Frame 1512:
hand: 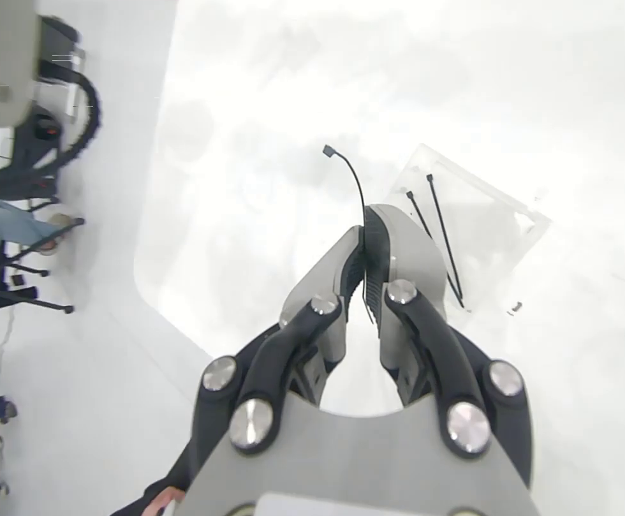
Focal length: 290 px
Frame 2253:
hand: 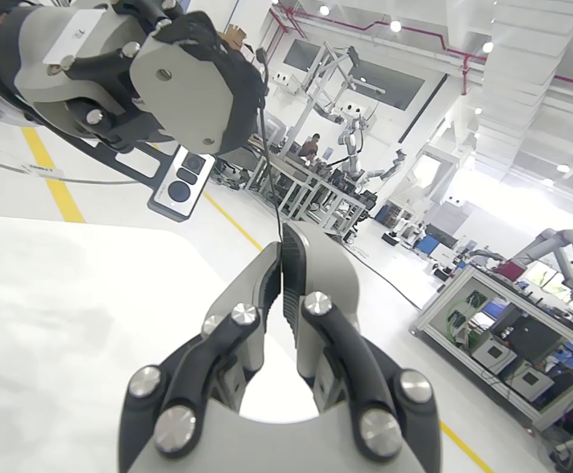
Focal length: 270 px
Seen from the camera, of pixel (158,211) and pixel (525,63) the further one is pixel (525,63).
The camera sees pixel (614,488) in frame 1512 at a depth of 16.3 cm.
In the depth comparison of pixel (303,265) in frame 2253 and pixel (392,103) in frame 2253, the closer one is pixel (303,265) in frame 2253.
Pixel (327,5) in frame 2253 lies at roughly 600.4 cm from the camera.
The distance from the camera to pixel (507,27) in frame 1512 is 16.0 cm.
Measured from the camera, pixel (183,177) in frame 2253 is 23.3 cm away.
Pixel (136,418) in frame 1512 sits 203.5 cm from the camera.
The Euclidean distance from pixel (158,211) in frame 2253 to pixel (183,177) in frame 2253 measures 3.8 cm.
